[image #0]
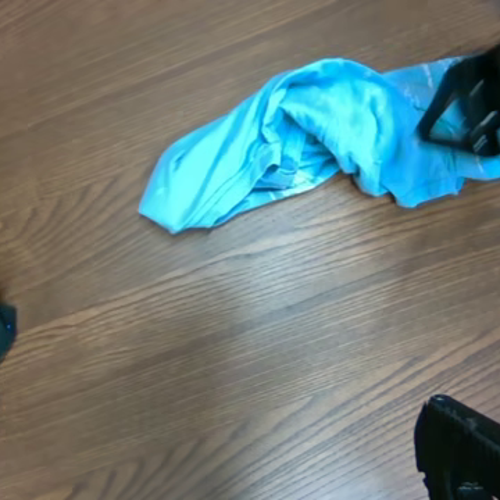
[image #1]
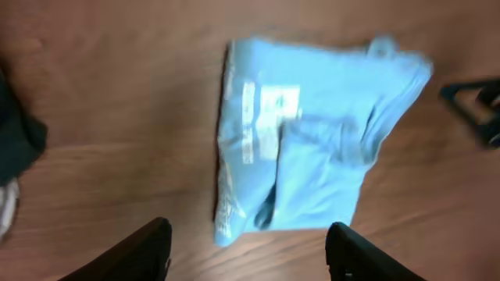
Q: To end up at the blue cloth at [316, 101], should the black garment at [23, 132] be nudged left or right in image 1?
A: Right.
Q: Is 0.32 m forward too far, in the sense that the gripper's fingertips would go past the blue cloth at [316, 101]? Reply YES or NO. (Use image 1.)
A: YES.
